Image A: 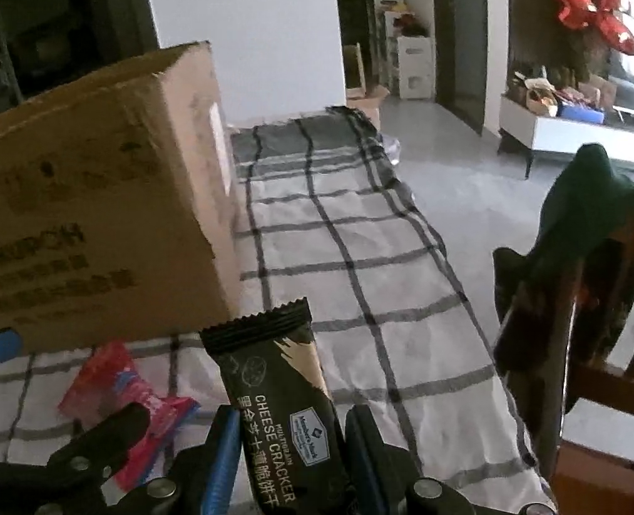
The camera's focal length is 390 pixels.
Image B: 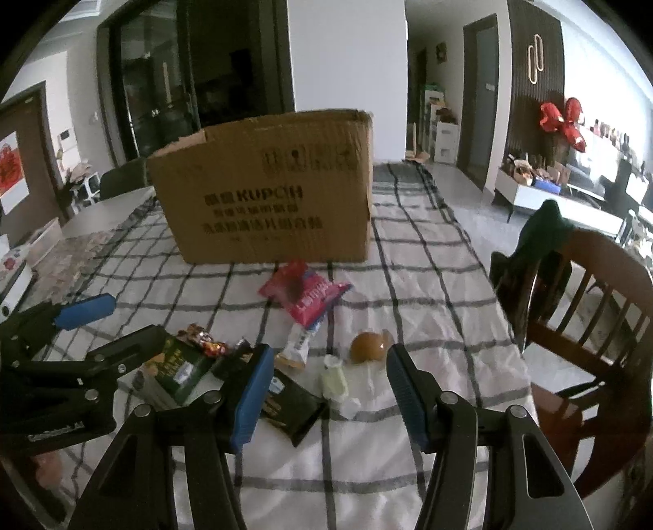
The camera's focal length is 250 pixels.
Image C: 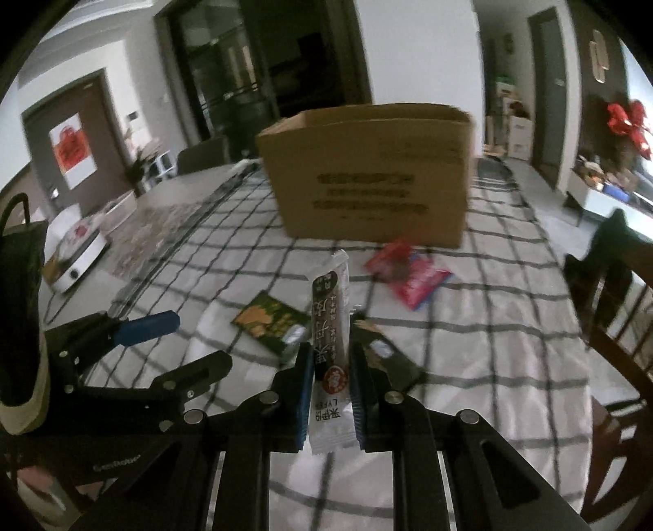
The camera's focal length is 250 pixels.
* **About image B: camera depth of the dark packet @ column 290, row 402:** 15.7 centimetres
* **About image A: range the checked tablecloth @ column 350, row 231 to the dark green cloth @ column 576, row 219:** 17.9 centimetres
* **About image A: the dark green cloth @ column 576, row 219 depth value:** 24.8 centimetres
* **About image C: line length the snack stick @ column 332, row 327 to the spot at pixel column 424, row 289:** 13.1 centimetres
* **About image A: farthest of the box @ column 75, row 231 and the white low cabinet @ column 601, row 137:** the white low cabinet
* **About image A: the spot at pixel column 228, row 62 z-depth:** 116.4 centimetres
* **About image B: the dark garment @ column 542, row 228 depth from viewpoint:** 25.4 centimetres
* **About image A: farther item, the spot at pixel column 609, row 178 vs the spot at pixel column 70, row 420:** the spot at pixel column 609, row 178
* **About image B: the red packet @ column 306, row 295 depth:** 21.5 centimetres
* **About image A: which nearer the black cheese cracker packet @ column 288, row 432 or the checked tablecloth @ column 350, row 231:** the black cheese cracker packet
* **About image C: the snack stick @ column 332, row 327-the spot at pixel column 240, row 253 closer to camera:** the snack stick @ column 332, row 327
